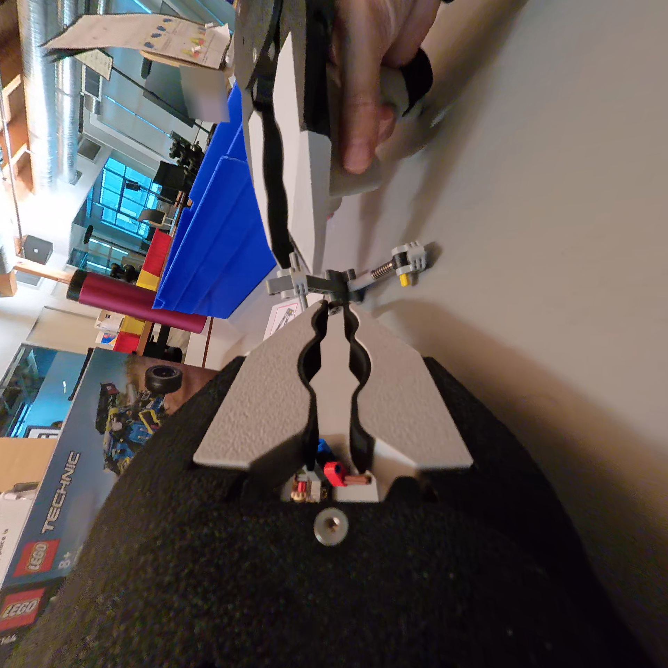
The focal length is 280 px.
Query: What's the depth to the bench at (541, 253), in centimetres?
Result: I'd say 12 cm.
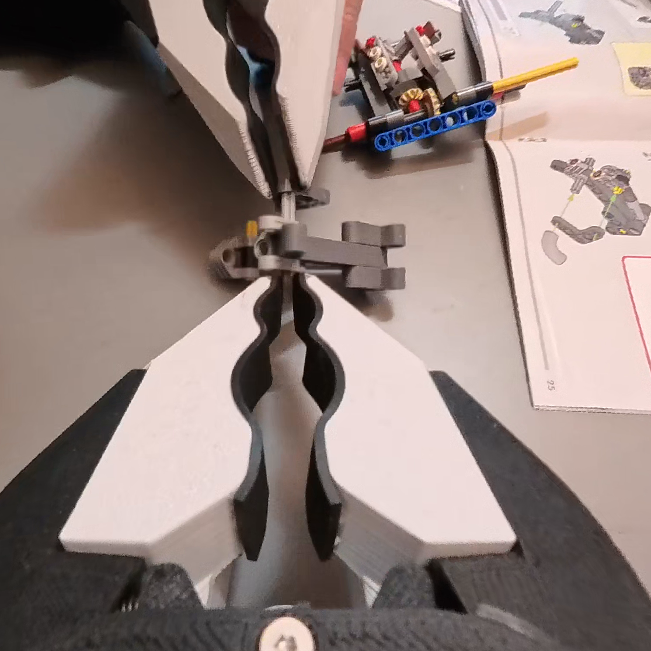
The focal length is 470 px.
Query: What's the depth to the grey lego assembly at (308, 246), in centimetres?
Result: I'd say 15 cm.
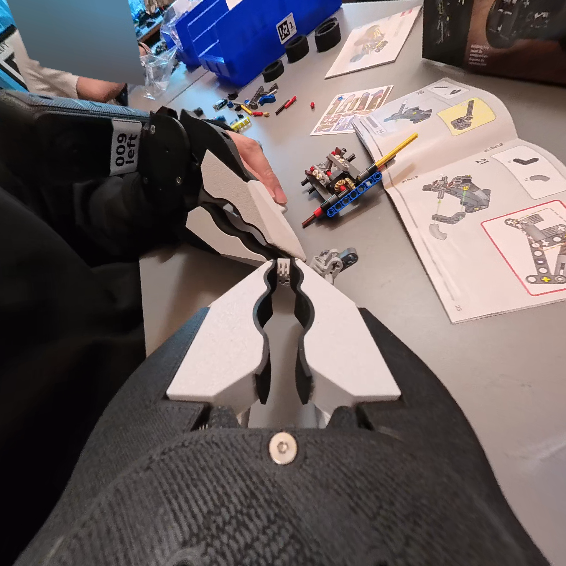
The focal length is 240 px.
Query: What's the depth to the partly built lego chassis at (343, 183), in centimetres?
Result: I'd say 23 cm.
